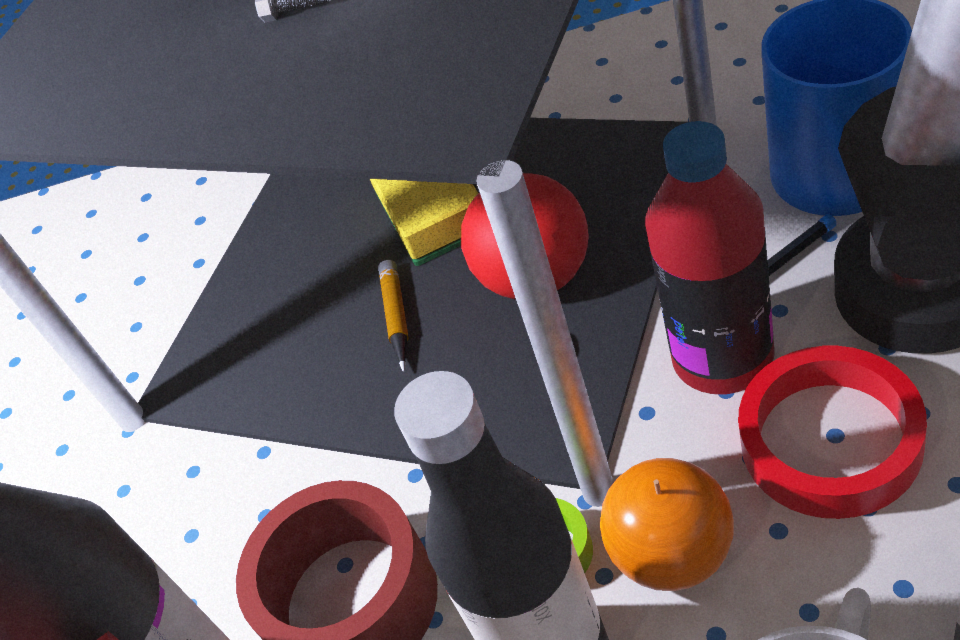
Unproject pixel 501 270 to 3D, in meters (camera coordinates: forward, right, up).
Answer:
(0.696, 0.013, 0.030)

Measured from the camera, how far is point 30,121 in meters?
0.570

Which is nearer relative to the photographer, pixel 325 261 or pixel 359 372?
pixel 359 372

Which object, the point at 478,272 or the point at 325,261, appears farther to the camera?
the point at 325,261

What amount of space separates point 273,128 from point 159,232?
1.320 feet

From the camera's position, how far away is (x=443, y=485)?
0.430m

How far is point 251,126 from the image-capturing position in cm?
52.1

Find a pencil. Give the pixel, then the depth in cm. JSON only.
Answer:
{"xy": [801, 243], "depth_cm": 71.0}

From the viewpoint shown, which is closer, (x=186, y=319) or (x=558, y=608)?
(x=558, y=608)

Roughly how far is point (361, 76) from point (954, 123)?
0.929ft

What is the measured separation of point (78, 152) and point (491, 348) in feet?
0.939

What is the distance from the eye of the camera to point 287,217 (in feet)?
2.797

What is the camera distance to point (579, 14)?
2.392 m

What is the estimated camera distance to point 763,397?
2.064ft

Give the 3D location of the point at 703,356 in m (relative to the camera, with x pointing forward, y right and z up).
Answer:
(0.639, 0.126, -0.021)

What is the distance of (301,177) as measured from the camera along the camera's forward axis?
879 mm

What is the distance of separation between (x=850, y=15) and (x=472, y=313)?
0.302 m

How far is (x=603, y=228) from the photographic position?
765 mm
